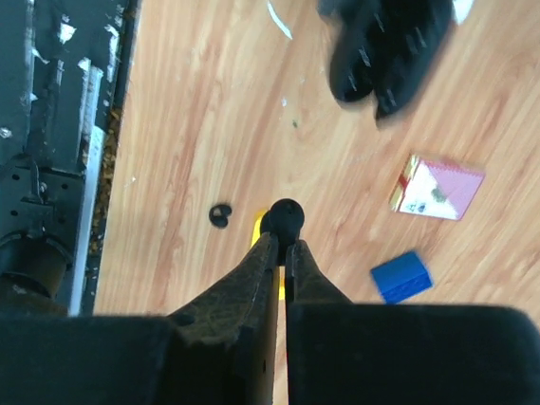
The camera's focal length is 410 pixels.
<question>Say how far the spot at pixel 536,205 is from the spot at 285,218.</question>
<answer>~48.6 cm.</answer>
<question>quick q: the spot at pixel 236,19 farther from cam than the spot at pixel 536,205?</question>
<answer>No.</answer>
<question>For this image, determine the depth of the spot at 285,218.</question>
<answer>~14.7 cm.</answer>
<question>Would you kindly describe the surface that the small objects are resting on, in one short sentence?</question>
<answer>They are resting on a light brown surface with a wood grain.</answer>
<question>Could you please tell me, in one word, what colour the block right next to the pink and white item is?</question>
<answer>Blue</answer>
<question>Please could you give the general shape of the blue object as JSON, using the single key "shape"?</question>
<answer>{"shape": "rectangular block"}</answer>
